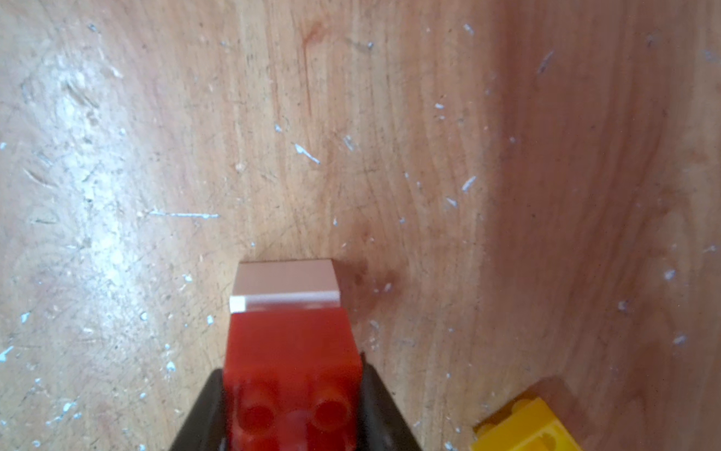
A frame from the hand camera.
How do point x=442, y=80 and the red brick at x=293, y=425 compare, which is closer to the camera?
red brick at x=293, y=425

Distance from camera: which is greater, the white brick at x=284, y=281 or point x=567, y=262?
point x=567, y=262

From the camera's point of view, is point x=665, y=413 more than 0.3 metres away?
No.

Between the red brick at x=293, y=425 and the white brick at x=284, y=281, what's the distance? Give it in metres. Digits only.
0.04

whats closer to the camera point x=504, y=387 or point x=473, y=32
point x=473, y=32

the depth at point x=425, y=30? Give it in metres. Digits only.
0.11

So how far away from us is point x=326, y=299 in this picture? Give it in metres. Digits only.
0.11

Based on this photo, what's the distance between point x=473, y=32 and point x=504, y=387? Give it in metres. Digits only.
0.12

